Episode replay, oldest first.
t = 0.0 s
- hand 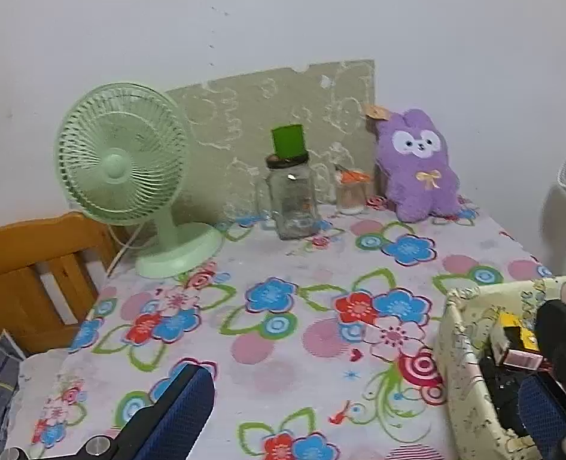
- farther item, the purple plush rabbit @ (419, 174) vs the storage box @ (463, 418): the purple plush rabbit
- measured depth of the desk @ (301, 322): 17.3 in
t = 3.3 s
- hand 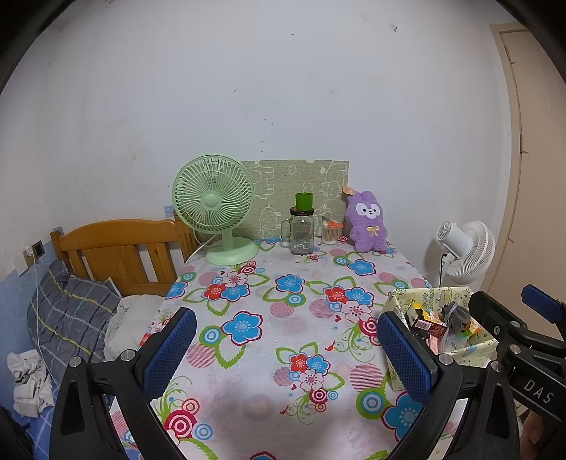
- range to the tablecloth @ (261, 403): 10.4 in
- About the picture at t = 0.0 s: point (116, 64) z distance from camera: 24.7 in
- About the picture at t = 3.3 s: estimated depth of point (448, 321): 11.4 in
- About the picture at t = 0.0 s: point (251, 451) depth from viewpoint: 11.4 in
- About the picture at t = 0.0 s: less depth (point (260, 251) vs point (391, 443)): point (391, 443)
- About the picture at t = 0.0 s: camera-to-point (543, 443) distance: 2.8 in
